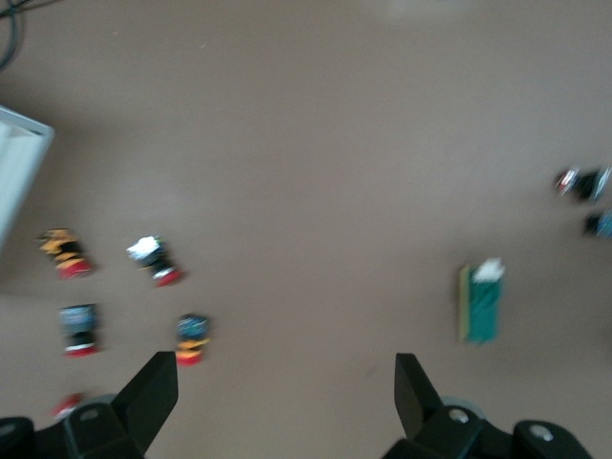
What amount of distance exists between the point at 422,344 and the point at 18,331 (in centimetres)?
66.1

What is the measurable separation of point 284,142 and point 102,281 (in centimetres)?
36.9

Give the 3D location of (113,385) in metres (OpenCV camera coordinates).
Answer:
(-0.321, 0.250, 0.602)

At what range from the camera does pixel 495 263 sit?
57.8cm

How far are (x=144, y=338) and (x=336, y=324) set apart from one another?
314mm

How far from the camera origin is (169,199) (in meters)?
0.59

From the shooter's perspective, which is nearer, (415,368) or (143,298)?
(415,368)

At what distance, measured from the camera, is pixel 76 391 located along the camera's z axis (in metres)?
0.60

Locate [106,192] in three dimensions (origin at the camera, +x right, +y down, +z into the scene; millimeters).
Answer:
(-324, -65, 589)

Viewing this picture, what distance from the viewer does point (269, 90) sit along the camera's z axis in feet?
1.96

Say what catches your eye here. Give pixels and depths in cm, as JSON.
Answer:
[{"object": "load switch", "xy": [480, 301], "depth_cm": 58.9}]

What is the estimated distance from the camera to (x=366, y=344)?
0.62 m

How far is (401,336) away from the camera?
62.5 cm

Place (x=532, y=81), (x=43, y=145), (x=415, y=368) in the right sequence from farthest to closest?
(x=532, y=81) → (x=43, y=145) → (x=415, y=368)

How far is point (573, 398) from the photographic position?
25.45 inches

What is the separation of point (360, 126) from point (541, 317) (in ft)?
1.49

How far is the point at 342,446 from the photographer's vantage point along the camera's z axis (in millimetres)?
627
